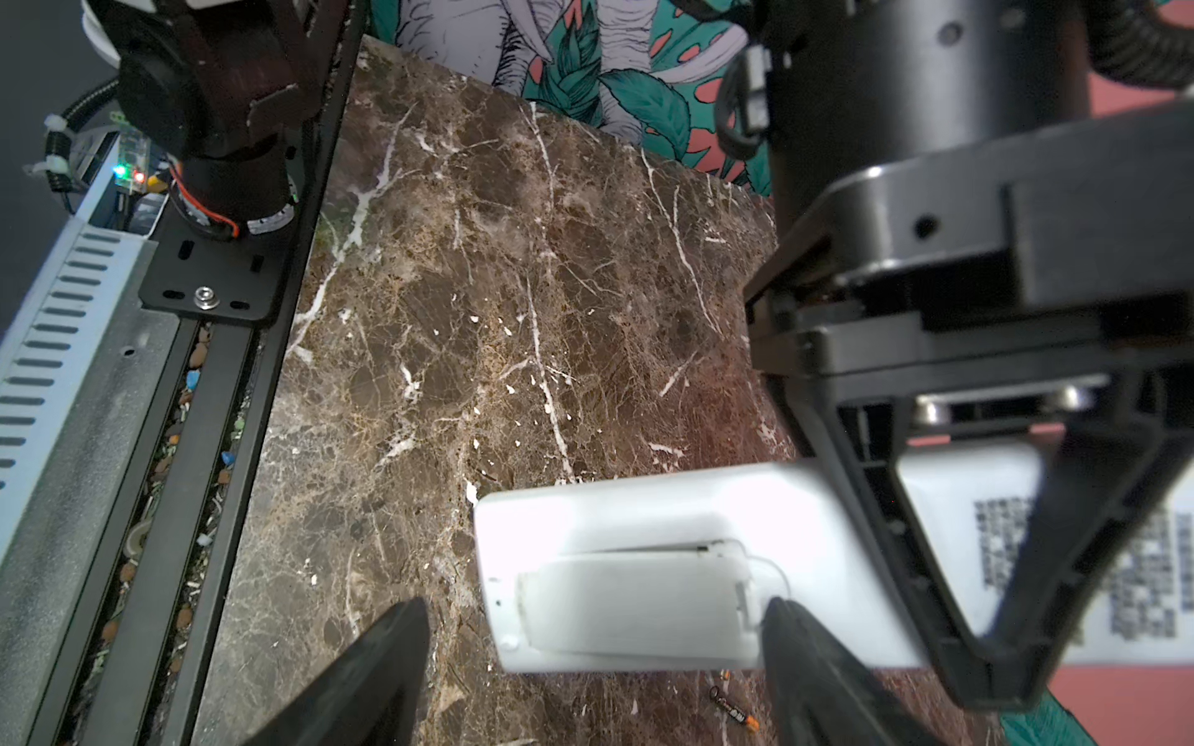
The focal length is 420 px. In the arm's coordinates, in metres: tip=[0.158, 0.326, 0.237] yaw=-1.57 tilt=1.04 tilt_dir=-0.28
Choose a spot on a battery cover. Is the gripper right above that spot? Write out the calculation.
Battery cover: at (633, 600)
Going straight down, the gripper lands at: (554, 627)
Gap right in the image ≈ 0.015 m
Gap up in the image ≈ 0.005 m
Image right, in the arm's axes = (cos(yaw), sin(yaw)) = (cos(-1.57), sin(-1.57)) = (0.001, -1.000)
Image up, in the arm's axes = (-sin(yaw), cos(yaw)) = (1.000, 0.001)
Move = gap right · image right + gap up · image up = 0.015 · (0.001, -1.000) + 0.005 · (1.000, 0.001) = (0.005, -0.015) m
Target = tip + move = (0.158, 0.326) + (0.005, -0.015) = (0.163, 0.311) m
Distance to move = √(0.005² + (-0.015)²) = 0.016 m
Lined up (within 0.02 m)? 0.016 < 0.02, so yes
